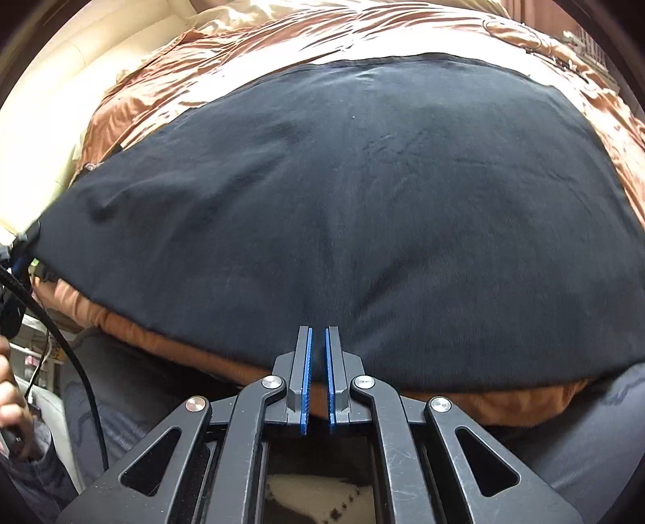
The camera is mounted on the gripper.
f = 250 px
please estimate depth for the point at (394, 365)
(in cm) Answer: 10.3 cm
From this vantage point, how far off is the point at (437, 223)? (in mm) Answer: 125 mm
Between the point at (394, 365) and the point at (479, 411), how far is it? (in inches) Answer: 2.1 in
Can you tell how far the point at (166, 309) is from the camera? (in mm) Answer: 136 mm
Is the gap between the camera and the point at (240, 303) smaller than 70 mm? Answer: No
